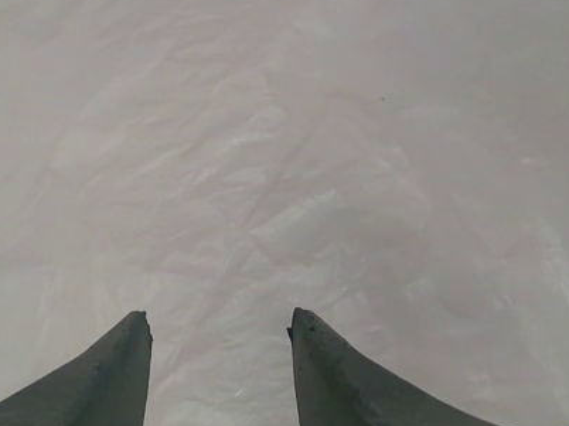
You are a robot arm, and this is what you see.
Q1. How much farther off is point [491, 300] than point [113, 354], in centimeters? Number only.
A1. 20.3

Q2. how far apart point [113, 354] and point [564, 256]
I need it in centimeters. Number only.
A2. 27.1

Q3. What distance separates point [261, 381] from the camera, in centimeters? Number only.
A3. 31.6

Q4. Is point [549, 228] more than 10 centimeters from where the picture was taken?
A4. yes

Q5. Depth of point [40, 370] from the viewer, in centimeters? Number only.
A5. 33.6

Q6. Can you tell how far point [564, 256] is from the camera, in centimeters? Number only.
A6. 30.6

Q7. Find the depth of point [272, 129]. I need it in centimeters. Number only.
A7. 34.5

